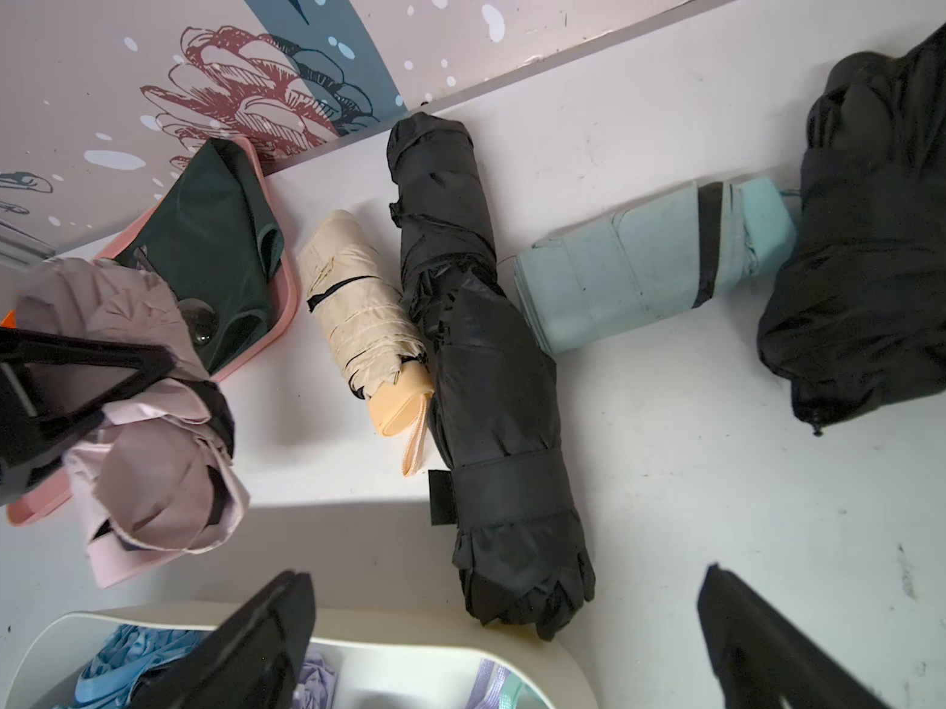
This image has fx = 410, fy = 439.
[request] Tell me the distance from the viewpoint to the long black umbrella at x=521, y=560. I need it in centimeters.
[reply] Approx. 19.6 centimetres.
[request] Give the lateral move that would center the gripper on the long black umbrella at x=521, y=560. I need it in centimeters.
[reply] Right by 0.9 centimetres.
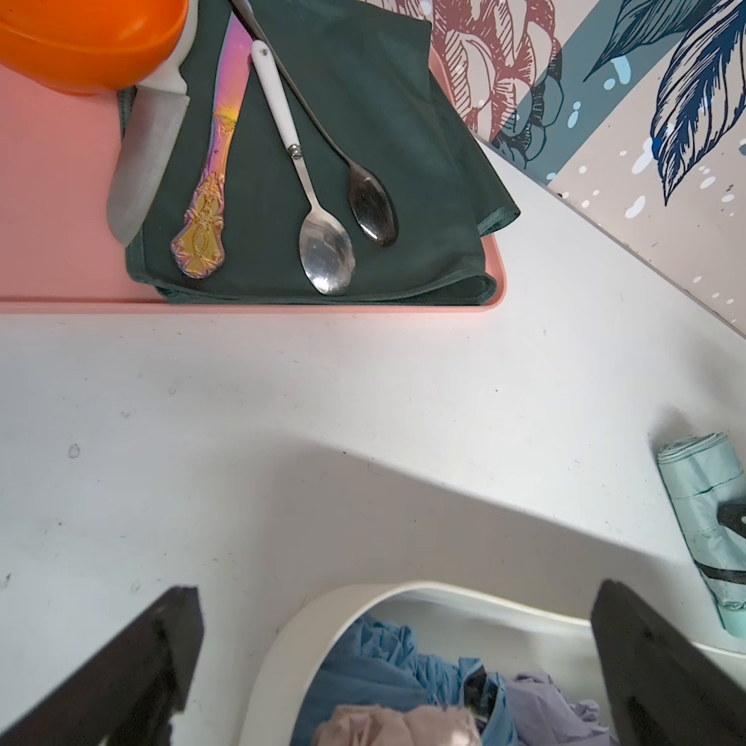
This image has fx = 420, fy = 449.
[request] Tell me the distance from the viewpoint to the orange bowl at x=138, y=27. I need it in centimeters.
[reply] Approx. 21.1 centimetres.
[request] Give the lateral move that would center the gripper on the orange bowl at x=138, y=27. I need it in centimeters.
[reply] Left by 13.2 centimetres.
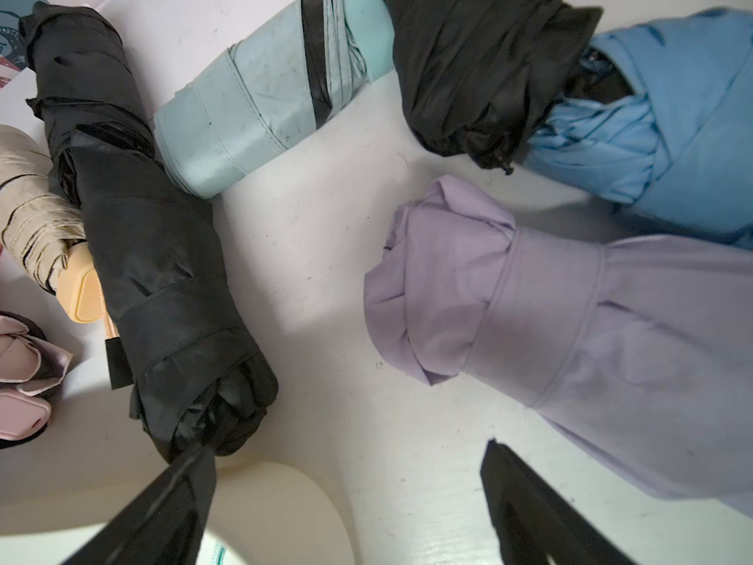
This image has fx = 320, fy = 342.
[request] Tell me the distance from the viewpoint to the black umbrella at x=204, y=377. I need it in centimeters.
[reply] Approx. 14.9 centimetres.
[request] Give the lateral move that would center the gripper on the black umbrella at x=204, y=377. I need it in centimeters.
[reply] Left by 6.7 centimetres.
